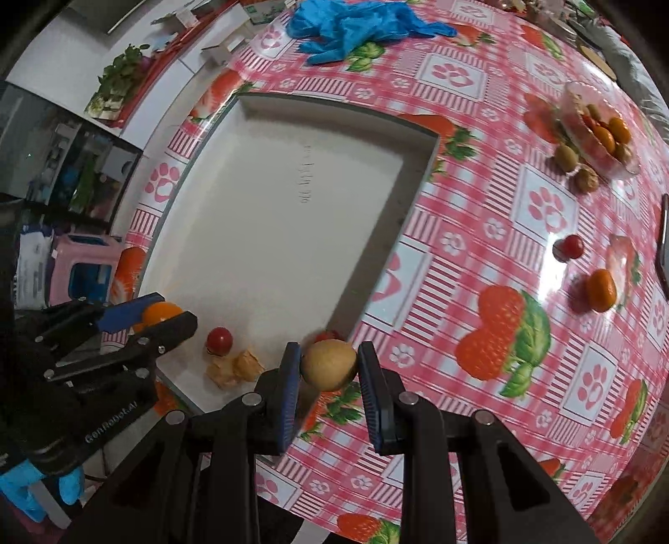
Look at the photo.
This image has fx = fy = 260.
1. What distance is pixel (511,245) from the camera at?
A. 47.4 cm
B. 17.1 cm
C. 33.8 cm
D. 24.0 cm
B
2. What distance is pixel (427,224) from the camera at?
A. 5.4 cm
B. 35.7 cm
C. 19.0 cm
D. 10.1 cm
C
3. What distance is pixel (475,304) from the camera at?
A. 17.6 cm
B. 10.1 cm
A
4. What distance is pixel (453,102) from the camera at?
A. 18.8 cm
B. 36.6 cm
A
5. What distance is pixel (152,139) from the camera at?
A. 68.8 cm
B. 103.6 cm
B
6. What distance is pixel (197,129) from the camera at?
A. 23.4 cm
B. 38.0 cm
A
